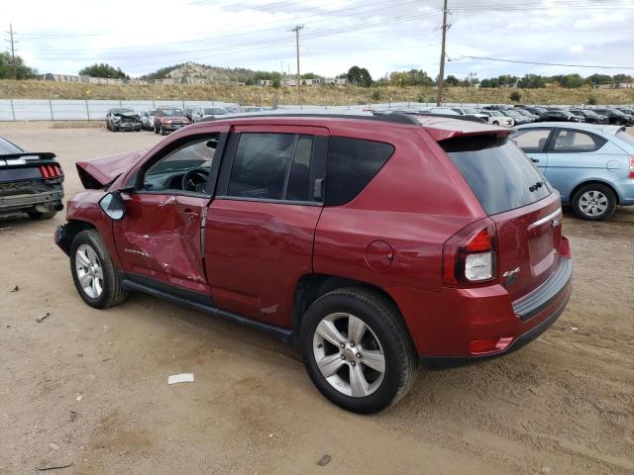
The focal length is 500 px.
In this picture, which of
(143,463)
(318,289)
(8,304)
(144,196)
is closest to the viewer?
(143,463)

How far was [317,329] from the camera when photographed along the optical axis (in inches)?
125

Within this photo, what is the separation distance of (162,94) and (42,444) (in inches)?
2719

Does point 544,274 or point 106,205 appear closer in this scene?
point 544,274

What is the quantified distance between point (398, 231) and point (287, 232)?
77 centimetres

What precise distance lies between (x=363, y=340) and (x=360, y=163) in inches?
42.5

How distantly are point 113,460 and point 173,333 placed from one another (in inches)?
62.9

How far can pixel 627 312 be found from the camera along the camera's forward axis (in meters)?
4.58

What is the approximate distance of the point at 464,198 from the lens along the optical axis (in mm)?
2689

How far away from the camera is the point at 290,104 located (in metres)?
63.1

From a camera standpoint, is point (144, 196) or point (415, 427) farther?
point (144, 196)

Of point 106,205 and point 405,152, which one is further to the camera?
point 106,205

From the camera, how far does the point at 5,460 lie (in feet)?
9.19

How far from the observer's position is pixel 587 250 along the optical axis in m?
6.64

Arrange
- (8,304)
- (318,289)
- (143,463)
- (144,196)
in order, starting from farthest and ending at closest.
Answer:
1. (8,304)
2. (144,196)
3. (318,289)
4. (143,463)

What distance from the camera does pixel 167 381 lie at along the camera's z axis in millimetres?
3580

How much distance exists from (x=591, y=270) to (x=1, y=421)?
19.1 feet

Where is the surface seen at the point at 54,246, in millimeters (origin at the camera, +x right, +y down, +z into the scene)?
(-3703, 133, 7109)

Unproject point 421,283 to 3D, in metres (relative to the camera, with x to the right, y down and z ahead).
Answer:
(0.56, 0.25, 2.69)

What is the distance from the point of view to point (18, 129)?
36781 mm

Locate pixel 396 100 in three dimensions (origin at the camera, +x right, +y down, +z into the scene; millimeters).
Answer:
(12196, -20983, 76938)

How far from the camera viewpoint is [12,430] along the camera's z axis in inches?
120

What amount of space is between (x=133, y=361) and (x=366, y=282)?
6.83 ft
